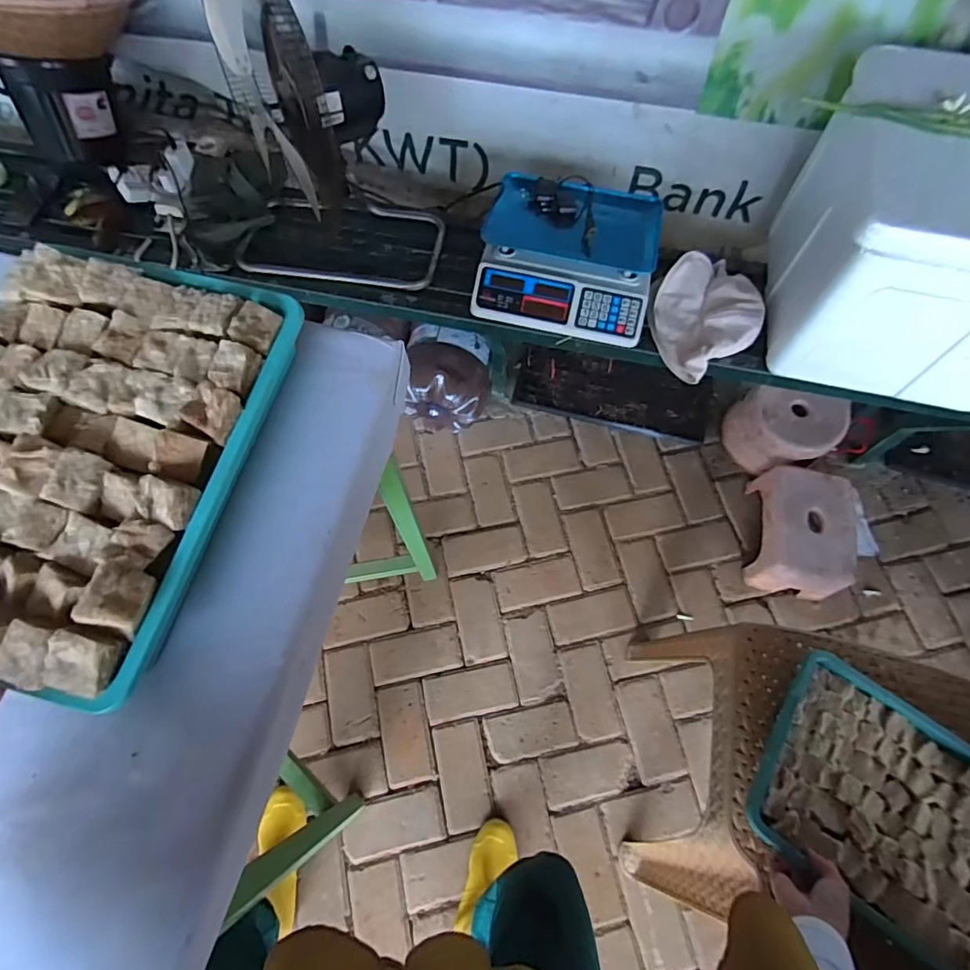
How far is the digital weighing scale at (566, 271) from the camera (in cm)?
99.0
